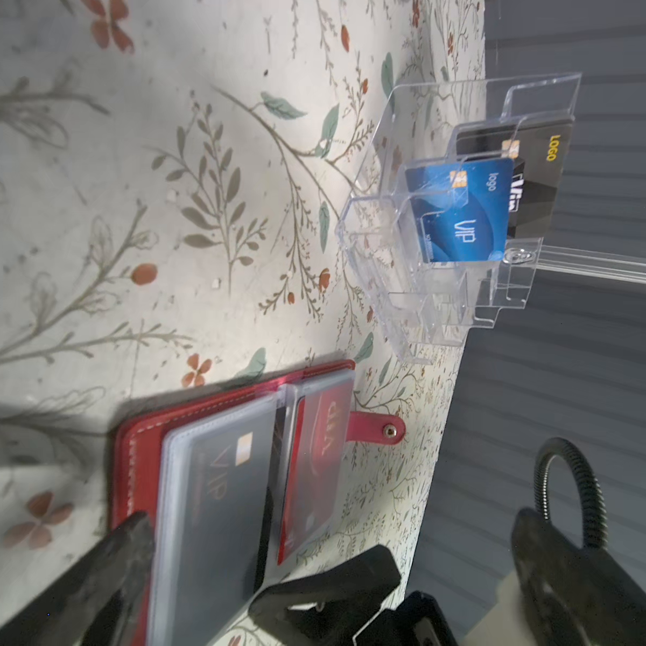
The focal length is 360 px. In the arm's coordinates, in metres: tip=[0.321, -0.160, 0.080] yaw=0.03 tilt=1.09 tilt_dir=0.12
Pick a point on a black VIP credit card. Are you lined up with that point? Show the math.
Black VIP credit card: at (224, 491)
Spot straight below the gripper: (192, 460)
Offset right in the picture ≈ 0.011 m
Offset up in the picture ≈ -0.021 m
Picture right, in the arm's axes = (cos(yaw), sin(yaw)) = (cos(0.03), sin(0.03)) = (1.000, 0.030)
Picture up, in the arm's axes = (-sin(yaw), cos(yaw)) = (-0.030, 1.000)
Move = offset right * picture right + offset up * picture up = 0.011 * (1.000, 0.030) + (-0.021) * (-0.030, 1.000) = (0.012, -0.021) m
Target = tip + move = (0.321, -0.160) + (0.012, -0.021) = (0.333, -0.181) m
Distance to move = sqrt(0.012^2 + (-0.021)^2) = 0.024 m
Lined up (within 0.02 m)? 0.024 >= 0.02, so no
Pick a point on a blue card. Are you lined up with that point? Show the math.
Blue card: at (463, 213)
Spot straight below the gripper: (192, 460)
Offset right in the picture ≈ 0.173 m
Offset up in the picture ≈ 0.058 m
Picture right, in the arm's axes = (cos(yaw), sin(yaw)) = (cos(0.03), sin(0.03)) = (1.000, 0.030)
Picture up, in the arm's axes = (-sin(yaw), cos(yaw)) = (-0.030, 1.000)
Move = offset right * picture right + offset up * picture up = 0.173 * (1.000, 0.030) + 0.058 * (-0.030, 1.000) = (0.171, 0.063) m
Target = tip + move = (0.321, -0.160) + (0.171, 0.063) = (0.492, -0.097) m
Distance to move = sqrt(0.171^2 + 0.063^2) = 0.182 m
Lined up (within 0.02 m)? 0.182 >= 0.02, so no
